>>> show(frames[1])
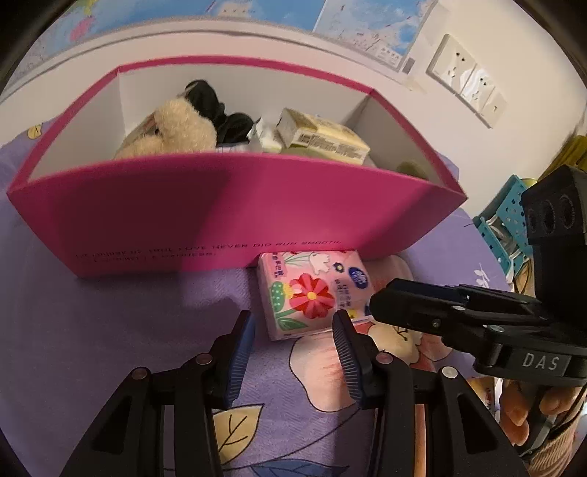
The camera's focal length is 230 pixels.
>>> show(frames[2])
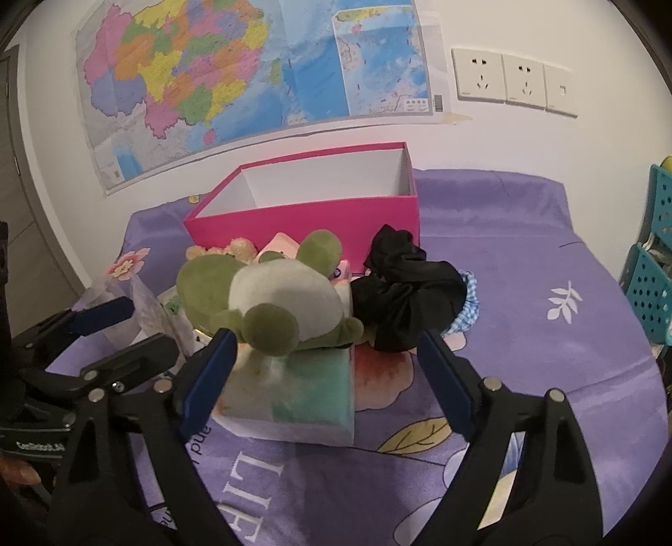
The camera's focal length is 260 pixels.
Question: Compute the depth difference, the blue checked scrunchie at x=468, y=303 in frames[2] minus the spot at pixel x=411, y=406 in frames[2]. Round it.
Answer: 4 centimeters

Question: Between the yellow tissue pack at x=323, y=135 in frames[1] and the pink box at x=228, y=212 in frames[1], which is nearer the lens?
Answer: The pink box

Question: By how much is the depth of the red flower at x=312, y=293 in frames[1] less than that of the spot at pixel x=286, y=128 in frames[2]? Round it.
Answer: 27 centimeters

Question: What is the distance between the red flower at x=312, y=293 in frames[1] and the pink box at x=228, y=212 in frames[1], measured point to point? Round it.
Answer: 7 centimeters

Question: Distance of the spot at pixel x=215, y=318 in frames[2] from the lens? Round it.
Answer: 14 centimeters

